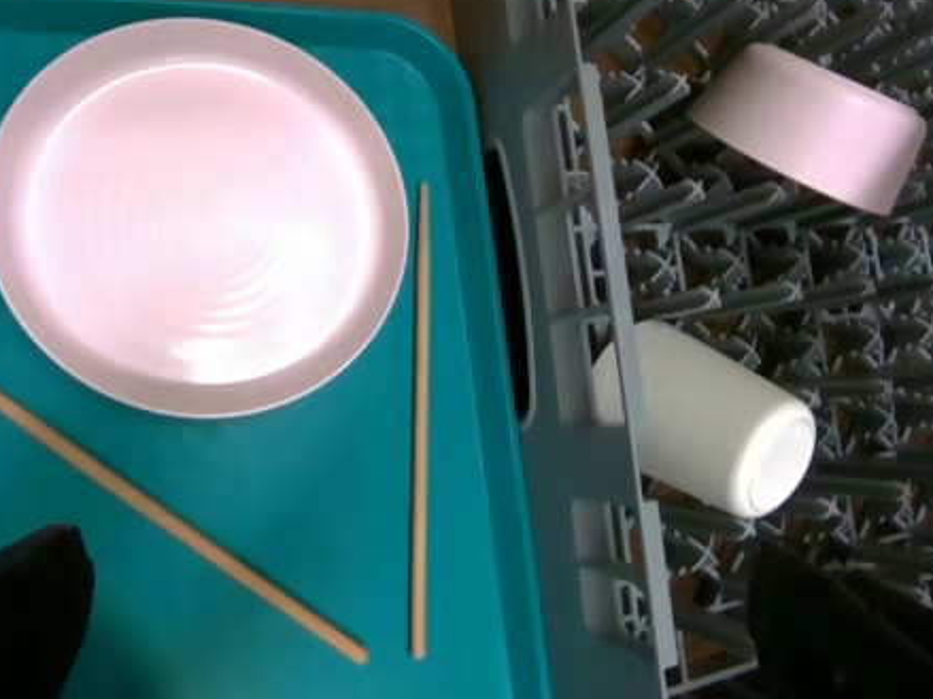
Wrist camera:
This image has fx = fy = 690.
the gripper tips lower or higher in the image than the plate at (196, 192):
Lower
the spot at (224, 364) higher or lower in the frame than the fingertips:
Higher
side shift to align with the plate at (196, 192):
Left 11 centimeters
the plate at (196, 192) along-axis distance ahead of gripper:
25 centimeters
